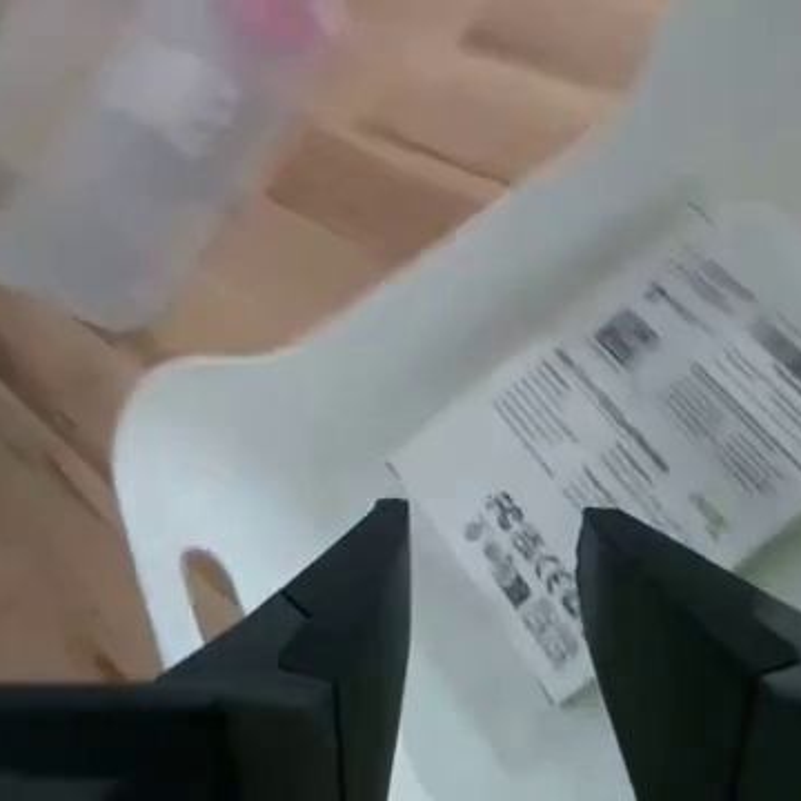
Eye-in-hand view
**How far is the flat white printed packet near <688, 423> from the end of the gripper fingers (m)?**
0.098

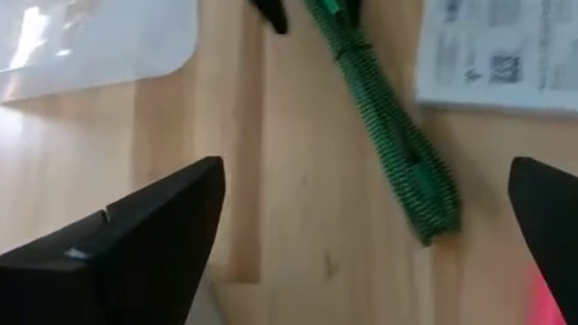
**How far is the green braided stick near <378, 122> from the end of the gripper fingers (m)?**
0.099

